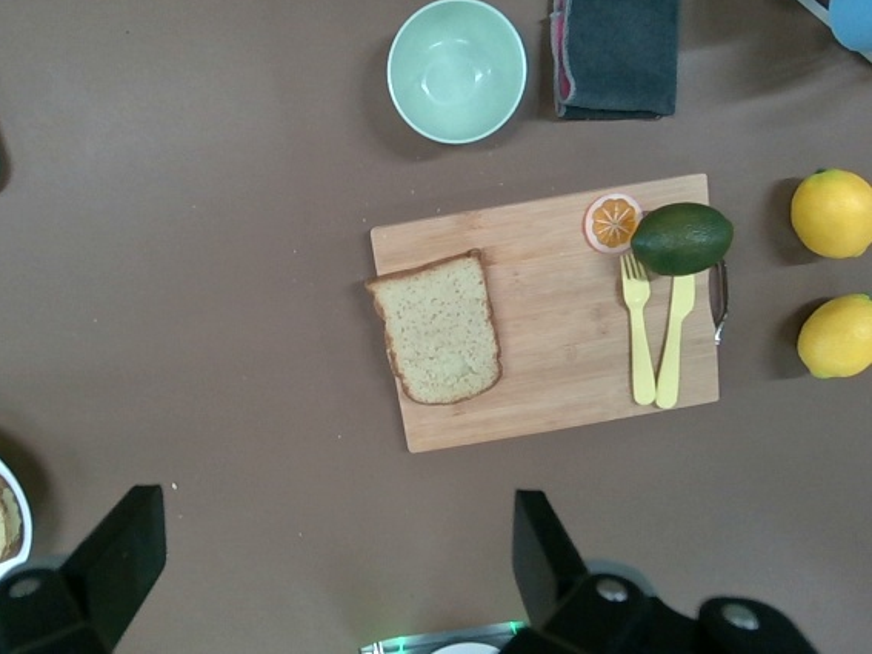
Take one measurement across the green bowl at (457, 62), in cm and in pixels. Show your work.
Actual span: about 12.0 cm
Edge pixels: (388, 70), (526, 70)
Apparent span = 526 - 388 = 138 px
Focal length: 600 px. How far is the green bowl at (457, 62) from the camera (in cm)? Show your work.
Depth = focal length * actual span / apparent span = 600 * 12.0 / 138 = 52.2 cm
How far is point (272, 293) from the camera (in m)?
0.602
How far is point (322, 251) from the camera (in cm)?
59.4
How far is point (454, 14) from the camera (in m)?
0.513
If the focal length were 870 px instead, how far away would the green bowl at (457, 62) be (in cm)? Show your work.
Depth = focal length * actual span / apparent span = 870 * 12.0 / 138 = 75.7 cm
